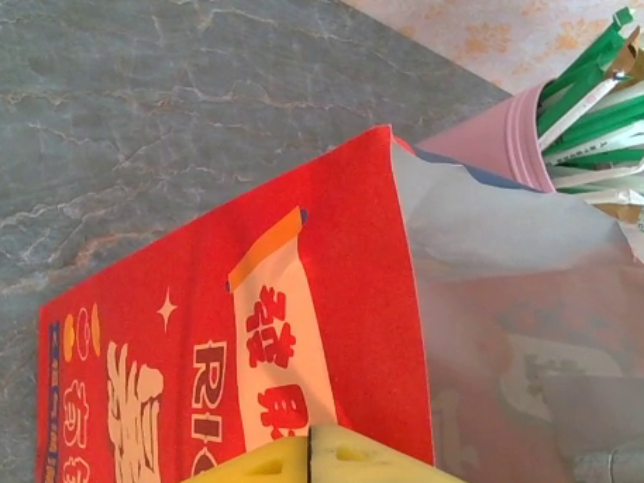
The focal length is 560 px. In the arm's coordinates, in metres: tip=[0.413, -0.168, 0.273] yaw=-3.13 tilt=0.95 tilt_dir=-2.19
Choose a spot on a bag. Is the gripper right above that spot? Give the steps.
Bag: at (395, 299)
Going straight down, the gripper lands at: (16, 422)
Offset right in the image ~ 0.009 m
Offset up in the image ~ 0.026 m
Image right, in the arm's axes = (cos(yaw), sin(yaw)) = (cos(-3.13), sin(-3.13)) = (-1.000, -0.012)
Image up, in the arm's axes = (-sin(yaw), cos(yaw)) = (0.012, -1.000)
Move = offset right * image right + offset up * image up = 0.009 * (-1.000, -0.012) + 0.026 * (0.012, -1.000) = (-0.009, -0.026) m
Target = tip + move = (0.413, -0.168) + (-0.009, -0.026) = (0.404, -0.194) m
Length of the move = sqrt((-0.009)**2 + (-0.026)**2) = 0.028 m
Lined up (within 0.02 m)? 0.028 >= 0.02, so no
